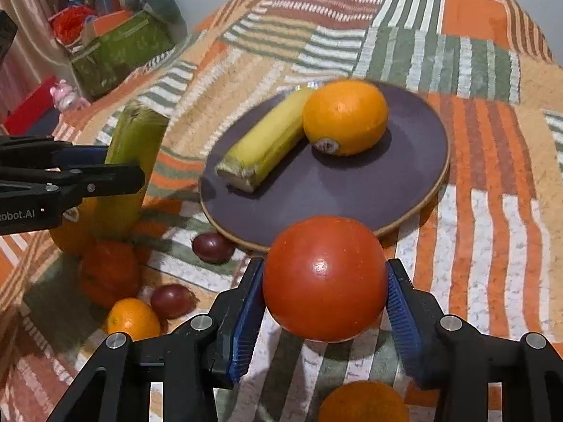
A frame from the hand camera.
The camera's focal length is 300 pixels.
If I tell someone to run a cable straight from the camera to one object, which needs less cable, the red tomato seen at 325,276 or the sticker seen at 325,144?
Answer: the red tomato
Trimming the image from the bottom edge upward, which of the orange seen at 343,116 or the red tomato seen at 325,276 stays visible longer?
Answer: the orange
